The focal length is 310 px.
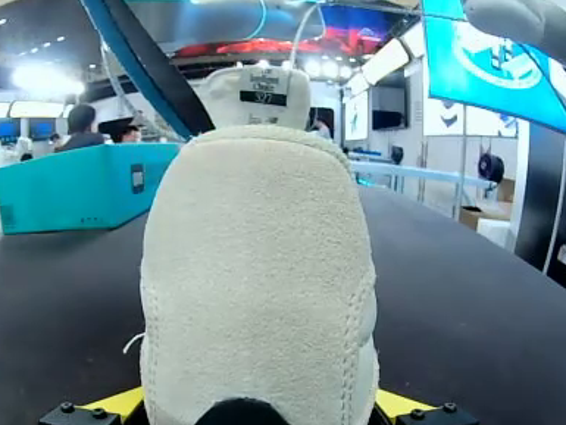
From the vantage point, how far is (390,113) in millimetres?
5445

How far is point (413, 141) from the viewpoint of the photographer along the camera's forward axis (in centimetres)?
495.9

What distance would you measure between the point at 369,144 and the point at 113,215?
593.8 centimetres

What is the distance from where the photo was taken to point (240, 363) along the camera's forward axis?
61mm

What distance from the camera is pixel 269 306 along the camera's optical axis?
6.5cm

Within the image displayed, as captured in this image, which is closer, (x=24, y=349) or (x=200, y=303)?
(x=200, y=303)

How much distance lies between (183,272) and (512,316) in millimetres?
288

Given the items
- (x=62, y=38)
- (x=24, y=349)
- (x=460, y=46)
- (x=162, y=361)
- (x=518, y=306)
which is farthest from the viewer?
(x=62, y=38)

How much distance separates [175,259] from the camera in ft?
0.230

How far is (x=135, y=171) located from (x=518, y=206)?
2.017 metres

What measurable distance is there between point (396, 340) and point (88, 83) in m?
7.618

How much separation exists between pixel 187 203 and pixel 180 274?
0.017m

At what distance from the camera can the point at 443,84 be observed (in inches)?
49.00

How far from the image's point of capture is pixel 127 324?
0.194 m

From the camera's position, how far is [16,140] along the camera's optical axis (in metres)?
4.442

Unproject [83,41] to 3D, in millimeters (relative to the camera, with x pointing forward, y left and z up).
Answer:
(5104, 4198, 4076)

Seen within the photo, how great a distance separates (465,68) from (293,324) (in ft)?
5.275

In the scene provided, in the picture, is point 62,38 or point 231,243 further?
point 62,38

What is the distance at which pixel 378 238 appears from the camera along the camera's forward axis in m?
0.430

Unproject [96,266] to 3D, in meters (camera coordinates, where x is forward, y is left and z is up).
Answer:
(0.298, 0.207, -0.053)

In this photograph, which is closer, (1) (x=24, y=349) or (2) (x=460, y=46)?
(1) (x=24, y=349)

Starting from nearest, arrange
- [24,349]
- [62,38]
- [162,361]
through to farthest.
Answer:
1. [162,361]
2. [24,349]
3. [62,38]

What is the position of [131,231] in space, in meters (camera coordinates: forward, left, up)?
(0.436, 0.230, -0.022)
